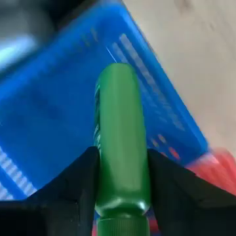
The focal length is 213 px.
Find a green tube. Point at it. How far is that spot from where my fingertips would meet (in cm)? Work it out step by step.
Where the fingertips would meet: at (121, 157), depth ≈ 11.0 cm
Green tube: at (119, 131), depth ≈ 10.0 cm
Forward = object depth - fingertip depth = 10.0 - 11.0 = -1.0 cm
Right of the fingertips ≈ -0.2 cm
Down from the fingertips ≈ -1.4 cm
Straight-line distance = √(forward² + right² + down²) = √((-1.0)² + (-0.2)² + (-1.4)²) = 1.7 cm
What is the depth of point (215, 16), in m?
0.17
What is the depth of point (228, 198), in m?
0.06
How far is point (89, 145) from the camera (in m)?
0.19
